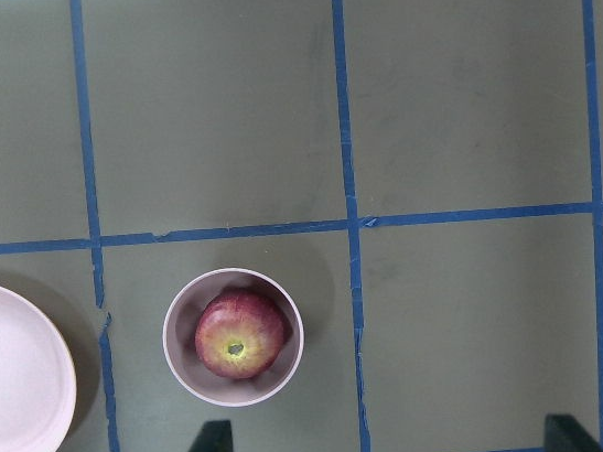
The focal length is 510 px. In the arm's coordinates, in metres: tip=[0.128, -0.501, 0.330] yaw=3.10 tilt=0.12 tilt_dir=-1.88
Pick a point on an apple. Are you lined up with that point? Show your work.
Apple: at (240, 331)
Where the gripper would land: (353, 308)
Gap right in the image ≈ -0.096 m
Gap up in the image ≈ -0.008 m
Image right, in the arm's axes = (cos(yaw), sin(yaw)) = (cos(3.10), sin(3.10)) = (-0.999, 0.042)
Image up, in the arm's axes = (-sin(yaw), cos(yaw)) = (-0.042, -0.999)
Move = gap right × image right + gap up × image up = -0.096 × (-0.999, 0.042) + (-0.008) × (-0.042, -0.999) = (0.096, 0.004) m
Target = tip + move = (0.128, -0.501) + (0.096, 0.004) = (0.224, -0.497) m
Length of the move = √(0.096² + 0.004²) = 0.096 m
Lined up (within 0.02 m)? 0.096 ≥ 0.02, so no
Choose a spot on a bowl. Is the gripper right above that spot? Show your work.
Bowl: at (221, 391)
Where the gripper would land: (353, 308)
Gap right in the image ≈ -0.120 m
Gap up in the image ≈ -0.065 m
Image right, in the arm's axes = (cos(yaw), sin(yaw)) = (cos(3.10), sin(3.10)) = (-0.999, 0.042)
Image up, in the arm's axes = (-sin(yaw), cos(yaw)) = (-0.042, -0.999)
Move = gap right × image right + gap up × image up = -0.120 × (-0.999, 0.042) + (-0.065) × (-0.042, -0.999) = (0.123, 0.060) m
Target = tip + move = (0.128, -0.501) + (0.123, 0.060) = (0.251, -0.441) m
Length of the move = √(0.123² + 0.060²) = 0.137 m
Lined up (within 0.02 m)? 0.137 ≥ 0.02, so no
